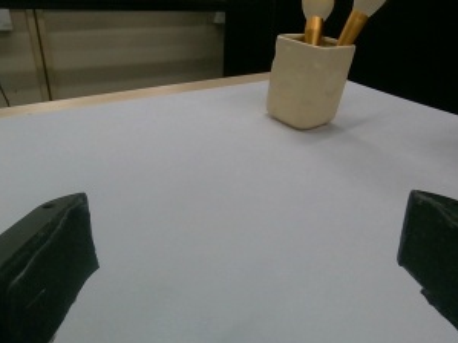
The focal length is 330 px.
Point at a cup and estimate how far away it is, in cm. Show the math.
Position in the image: (308, 78)
Opposite edges: (299, 129), (315, 46)
Apparent size = sqrt((315 - 299)**2 + (129 - 46)**2) = 85 px
True size ~ 10.4 cm
Depth = focal length * true size / apparent size = 330 * 10.4 / 85 = 40.4 cm
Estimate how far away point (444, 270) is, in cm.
7.5
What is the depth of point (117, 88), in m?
1.646
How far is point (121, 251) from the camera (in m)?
0.239
